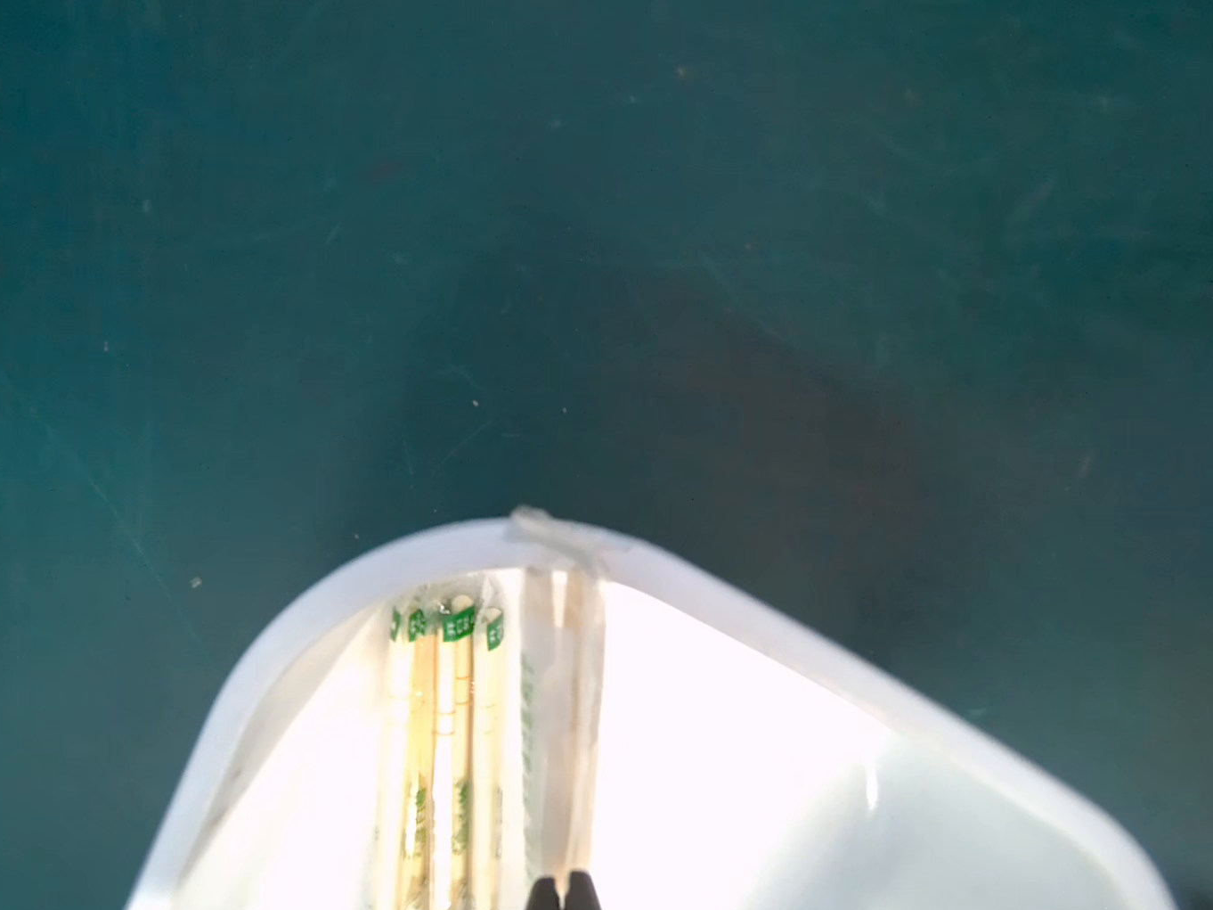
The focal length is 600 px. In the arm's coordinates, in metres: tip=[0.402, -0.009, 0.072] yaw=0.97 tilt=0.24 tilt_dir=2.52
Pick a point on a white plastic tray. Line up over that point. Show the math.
White plastic tray: at (849, 872)
Spot straight below the gripper: (563, 717)
Error right in the image ≈ 0.070 m
Error up in the image ≈ -0.040 m
Image right, in the arm's axes = (cos(yaw), sin(yaw)) = (cos(0.97), sin(0.97)) = (0.565, 0.825)
Image up, in the arm's axes = (-sin(yaw), cos(yaw)) = (-0.825, 0.565)
Move = error right * image right + error up * image up = 0.070 * (0.565, 0.825) + (-0.040) * (-0.825, 0.565) = (0.073, 0.035) m
New position = tip + move = (0.402, -0.009) + (0.073, 0.035) = (0.475, 0.026) m
Length of the move = sqrt(0.073^2 + 0.035^2) = 0.081 m
Lined up to begin with (within 0.02 m)? 0.081 >= 0.02, so no
